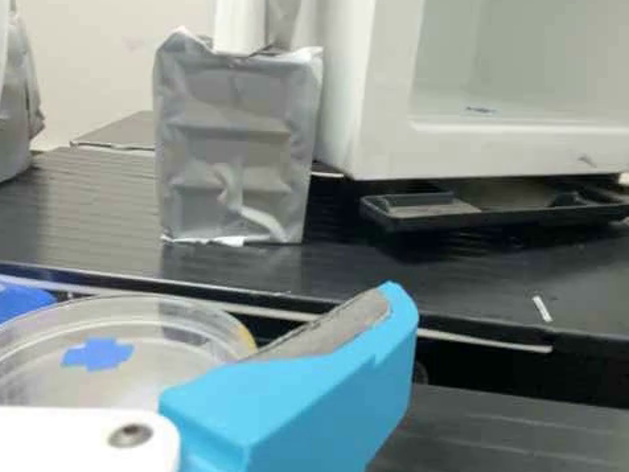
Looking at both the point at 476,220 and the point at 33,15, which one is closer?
the point at 476,220

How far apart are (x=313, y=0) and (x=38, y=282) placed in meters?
0.248

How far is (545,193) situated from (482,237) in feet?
0.312

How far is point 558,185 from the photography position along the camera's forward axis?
1.578 ft

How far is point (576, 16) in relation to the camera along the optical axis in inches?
21.68

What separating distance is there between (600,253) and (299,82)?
8.94 inches

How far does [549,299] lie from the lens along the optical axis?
31.2 cm

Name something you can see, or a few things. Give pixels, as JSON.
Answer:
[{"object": "clear round lid", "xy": [28, 374]}]

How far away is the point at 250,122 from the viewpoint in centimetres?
33.5

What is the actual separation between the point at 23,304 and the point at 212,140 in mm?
133

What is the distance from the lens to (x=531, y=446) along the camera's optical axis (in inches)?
7.25

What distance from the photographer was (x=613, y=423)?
198 millimetres

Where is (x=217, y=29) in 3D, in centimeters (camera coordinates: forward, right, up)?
(31.6, -5.3, 11.4)

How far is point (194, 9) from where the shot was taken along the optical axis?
3.156ft

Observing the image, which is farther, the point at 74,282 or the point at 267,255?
the point at 267,255

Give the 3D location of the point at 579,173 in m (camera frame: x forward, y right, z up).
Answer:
(0.476, 0.218, 0.051)

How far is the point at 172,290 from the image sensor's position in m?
0.305

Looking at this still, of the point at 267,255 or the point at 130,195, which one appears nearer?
the point at 267,255
